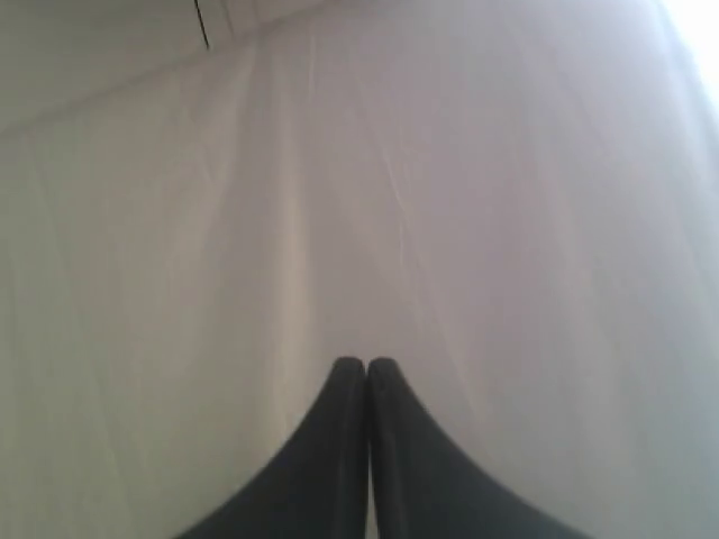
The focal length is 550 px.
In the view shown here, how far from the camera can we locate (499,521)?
2.32 inches

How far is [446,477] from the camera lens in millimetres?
69

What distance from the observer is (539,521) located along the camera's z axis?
0.060 metres

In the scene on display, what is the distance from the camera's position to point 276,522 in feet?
0.186

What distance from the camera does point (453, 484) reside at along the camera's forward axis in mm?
67

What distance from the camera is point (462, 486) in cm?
6.7

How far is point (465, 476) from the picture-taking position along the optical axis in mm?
71

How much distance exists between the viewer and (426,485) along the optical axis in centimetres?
6.7

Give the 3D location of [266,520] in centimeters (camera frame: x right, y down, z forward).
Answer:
(-0.9, 2.8, 5.7)

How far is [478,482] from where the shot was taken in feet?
0.230
